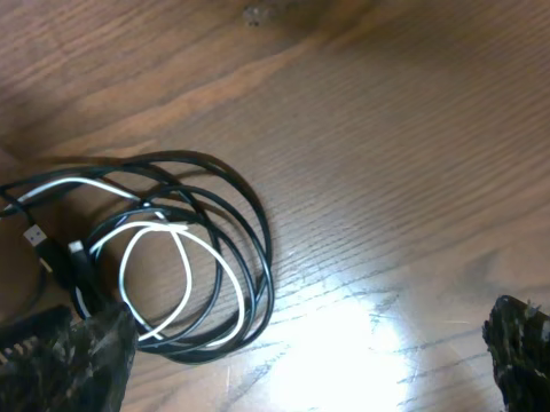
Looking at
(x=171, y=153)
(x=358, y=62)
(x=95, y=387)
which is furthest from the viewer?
(x=171, y=153)

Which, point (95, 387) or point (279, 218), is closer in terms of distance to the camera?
point (95, 387)

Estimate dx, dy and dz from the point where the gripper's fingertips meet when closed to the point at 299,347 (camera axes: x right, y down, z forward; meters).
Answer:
(0.012, 0.075, 0.193)

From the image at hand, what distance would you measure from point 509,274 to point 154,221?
0.875ft

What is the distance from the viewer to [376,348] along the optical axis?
0.919 feet

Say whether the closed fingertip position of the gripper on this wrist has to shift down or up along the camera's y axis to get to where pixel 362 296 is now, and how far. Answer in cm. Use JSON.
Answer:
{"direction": "down", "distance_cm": 3.4}

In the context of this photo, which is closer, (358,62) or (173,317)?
(358,62)

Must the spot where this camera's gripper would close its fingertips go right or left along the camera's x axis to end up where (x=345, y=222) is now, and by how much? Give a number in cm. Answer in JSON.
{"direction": "right", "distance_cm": 4.5}

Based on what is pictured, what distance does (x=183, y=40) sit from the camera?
266 mm

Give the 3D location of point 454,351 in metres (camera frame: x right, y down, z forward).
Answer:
(0.137, 0.112, 0.273)

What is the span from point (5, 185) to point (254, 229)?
193 millimetres

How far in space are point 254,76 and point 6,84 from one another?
0.18 m

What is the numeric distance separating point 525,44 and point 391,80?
9.3cm

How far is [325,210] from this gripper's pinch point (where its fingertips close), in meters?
0.18

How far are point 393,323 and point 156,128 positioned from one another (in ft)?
0.75

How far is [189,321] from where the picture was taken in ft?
0.97

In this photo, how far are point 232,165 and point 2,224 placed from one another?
0.19 m

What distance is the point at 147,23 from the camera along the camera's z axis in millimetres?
267

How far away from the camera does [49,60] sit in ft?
0.92

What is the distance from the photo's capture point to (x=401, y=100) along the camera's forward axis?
0.828 feet

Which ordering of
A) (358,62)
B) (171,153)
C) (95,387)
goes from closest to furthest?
(95,387)
(358,62)
(171,153)

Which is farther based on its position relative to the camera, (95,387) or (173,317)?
(173,317)

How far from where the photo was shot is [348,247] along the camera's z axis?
0.27 meters

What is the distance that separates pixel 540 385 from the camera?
7.2cm

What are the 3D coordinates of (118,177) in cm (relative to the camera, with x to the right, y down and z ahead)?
(-11.6, -2.1, 28.6)

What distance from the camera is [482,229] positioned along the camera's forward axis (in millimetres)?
257

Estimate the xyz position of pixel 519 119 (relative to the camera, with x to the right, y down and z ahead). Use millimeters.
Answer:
(170, -60, 244)
